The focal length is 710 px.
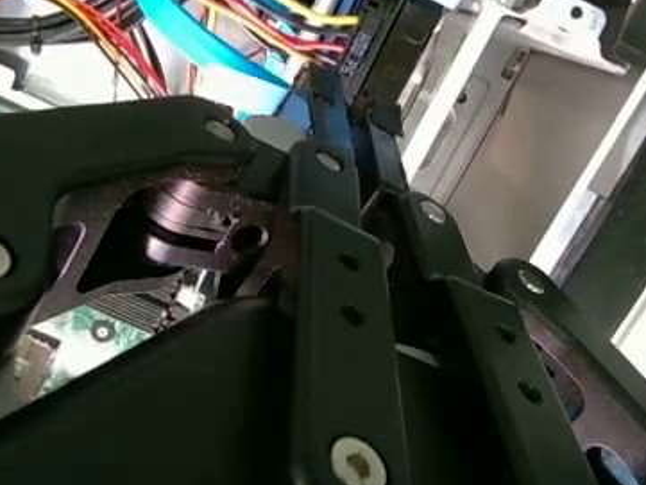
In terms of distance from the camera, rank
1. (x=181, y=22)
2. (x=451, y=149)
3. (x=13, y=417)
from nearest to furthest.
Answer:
1. (x=13, y=417)
2. (x=181, y=22)
3. (x=451, y=149)

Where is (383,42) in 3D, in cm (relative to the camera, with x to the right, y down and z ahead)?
(1.6, -5.3, 18.4)

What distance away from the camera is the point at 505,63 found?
337mm

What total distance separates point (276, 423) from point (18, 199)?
0.121ft

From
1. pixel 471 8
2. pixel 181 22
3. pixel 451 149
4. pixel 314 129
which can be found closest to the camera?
pixel 314 129

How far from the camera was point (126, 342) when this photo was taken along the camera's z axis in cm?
37.0

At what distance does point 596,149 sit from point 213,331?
13.4 centimetres

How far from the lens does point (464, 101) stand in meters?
0.346

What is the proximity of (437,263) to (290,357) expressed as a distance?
0.148 feet

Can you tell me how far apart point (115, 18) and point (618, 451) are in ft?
0.761

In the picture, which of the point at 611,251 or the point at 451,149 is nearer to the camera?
the point at 611,251

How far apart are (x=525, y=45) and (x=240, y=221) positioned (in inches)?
10.30

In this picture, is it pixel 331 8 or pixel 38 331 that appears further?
pixel 38 331

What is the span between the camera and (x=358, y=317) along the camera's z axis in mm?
85

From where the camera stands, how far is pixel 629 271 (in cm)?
18.5

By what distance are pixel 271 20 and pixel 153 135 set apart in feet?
0.274

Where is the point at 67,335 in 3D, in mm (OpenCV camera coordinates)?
(-133, 48, 368)

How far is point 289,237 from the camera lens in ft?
0.324

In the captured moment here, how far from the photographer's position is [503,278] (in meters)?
0.125

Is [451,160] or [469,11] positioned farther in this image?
[451,160]

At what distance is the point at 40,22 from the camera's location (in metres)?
0.271

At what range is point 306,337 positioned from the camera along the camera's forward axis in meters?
0.078

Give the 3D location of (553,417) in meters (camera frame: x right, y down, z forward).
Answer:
(0.027, 0.020, 0.086)
